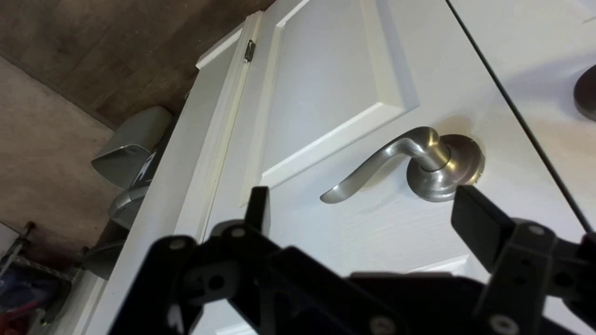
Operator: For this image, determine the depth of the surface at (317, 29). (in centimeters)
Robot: 71.6 cm.
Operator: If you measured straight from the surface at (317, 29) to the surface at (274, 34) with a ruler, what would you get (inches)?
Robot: 8.7 in.
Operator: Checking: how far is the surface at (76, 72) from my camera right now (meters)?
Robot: 1.343 m.
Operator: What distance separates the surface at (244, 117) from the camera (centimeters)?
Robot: 71.6 cm.
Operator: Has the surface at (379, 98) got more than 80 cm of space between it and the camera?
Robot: No.
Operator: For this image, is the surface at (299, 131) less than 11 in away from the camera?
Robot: No.
